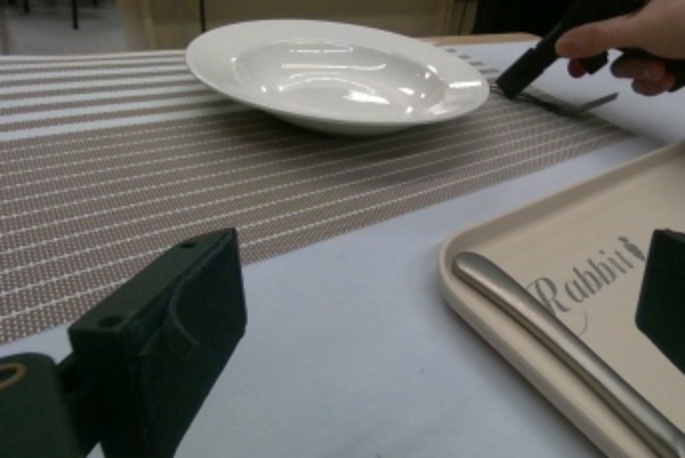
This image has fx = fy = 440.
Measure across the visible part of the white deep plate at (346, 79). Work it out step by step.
True size ≈ 19.8 cm
Opposite edges: (185, 57), (484, 99)
Size in the image = √((484 − 185)² + (99 − 57)²) = 302 px
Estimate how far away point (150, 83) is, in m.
0.32
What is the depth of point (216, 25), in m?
1.36
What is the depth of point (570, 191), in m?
0.26
